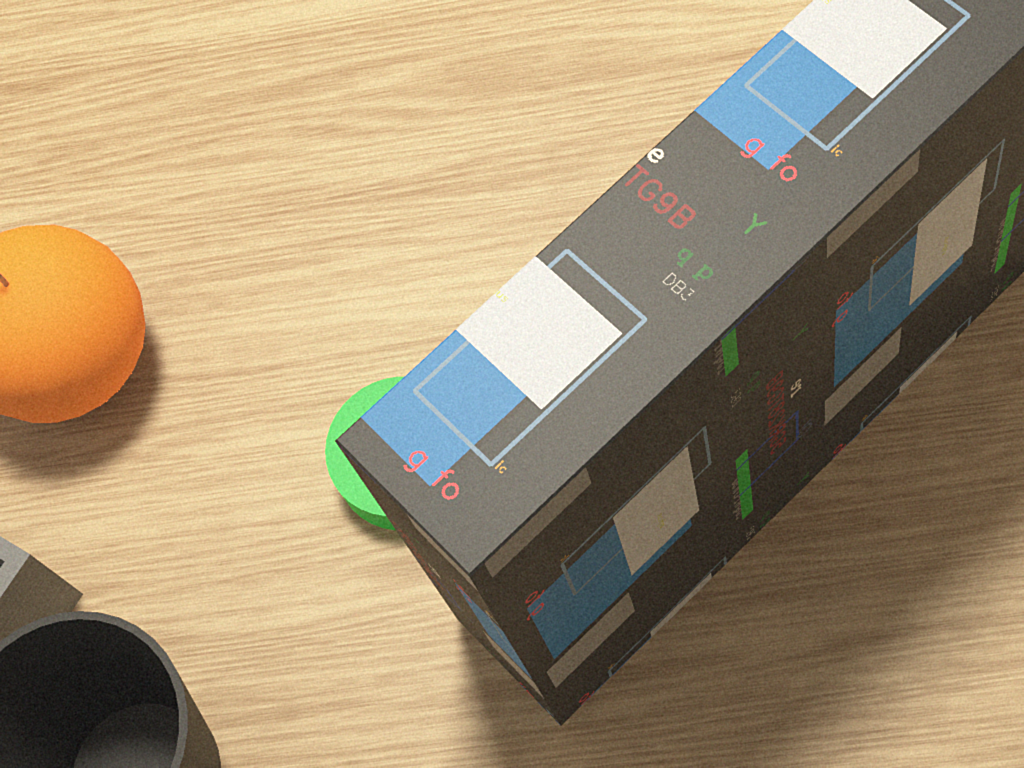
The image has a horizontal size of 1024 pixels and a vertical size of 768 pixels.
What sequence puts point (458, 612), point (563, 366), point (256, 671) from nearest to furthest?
point (563, 366), point (458, 612), point (256, 671)

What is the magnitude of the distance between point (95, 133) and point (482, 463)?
0.388 metres

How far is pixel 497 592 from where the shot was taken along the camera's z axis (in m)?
0.538

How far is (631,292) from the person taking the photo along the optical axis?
1.764 ft

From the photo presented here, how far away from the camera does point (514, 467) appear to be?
522 millimetres

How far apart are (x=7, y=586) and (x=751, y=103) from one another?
0.343 meters

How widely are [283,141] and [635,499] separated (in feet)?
1.050

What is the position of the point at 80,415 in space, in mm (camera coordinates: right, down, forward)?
(-180, 13, 753)

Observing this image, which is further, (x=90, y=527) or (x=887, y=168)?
(x=90, y=527)

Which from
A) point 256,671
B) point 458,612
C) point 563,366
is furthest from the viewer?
point 256,671

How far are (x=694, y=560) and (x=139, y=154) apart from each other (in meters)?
0.332

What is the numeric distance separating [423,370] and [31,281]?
0.249 metres

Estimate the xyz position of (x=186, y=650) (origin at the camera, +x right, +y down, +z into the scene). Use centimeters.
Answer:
(-13.2, 10.8, 73.1)

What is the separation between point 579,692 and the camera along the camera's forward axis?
0.681 meters

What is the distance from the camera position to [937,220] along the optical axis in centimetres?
60.4

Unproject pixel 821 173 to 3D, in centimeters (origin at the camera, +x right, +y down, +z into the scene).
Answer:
(9.3, -6.3, 54.3)

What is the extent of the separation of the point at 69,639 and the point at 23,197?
0.249 m

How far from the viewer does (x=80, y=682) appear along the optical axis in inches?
27.36

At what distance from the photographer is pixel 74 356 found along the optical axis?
723 millimetres

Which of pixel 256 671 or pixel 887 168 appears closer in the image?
pixel 887 168

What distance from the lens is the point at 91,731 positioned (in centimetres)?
72.0

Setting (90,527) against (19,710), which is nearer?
(19,710)

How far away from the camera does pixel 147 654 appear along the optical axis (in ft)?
2.178
